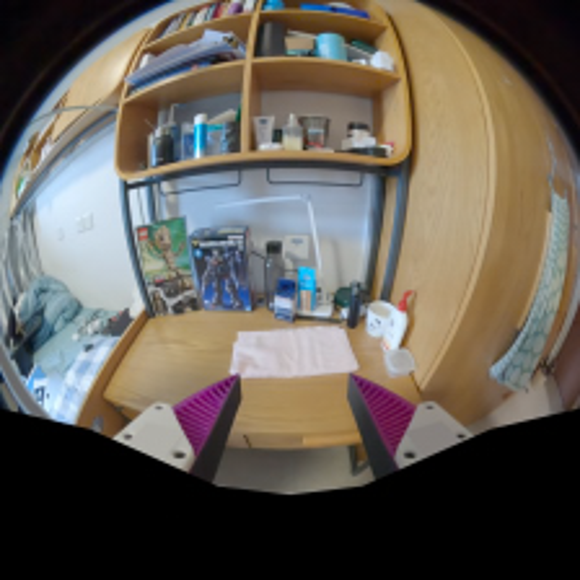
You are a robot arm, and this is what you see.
Q1. How long is the white towel seen at column 296, row 350 physically?
[A] 35.7 centimeters [B] 3.8 centimeters [C] 16.9 centimeters [D] 8.0 centimeters
A1. A

Q2. Please compute the straight-line distance between the white towel seen at column 296, row 350 and the wooden desk seen at column 182, row 350.
[A] 36.3 centimeters [B] 93.9 centimeters [C] 22.5 centimeters [D] 58.4 centimeters
A2. A

Q3. Is the wooden panel seen at column 467, row 234 farther from the camera than the white mug seen at column 376, row 319, or is it the other way around?
[A] the white mug [B] the wooden panel
A3. A

Q4. Tell me the distance between the camera and the wooden desk seen at column 182, row 350.
[A] 296.7 centimeters [B] 138.6 centimeters [C] 64.8 centimeters [D] 635.2 centimeters
A4. C

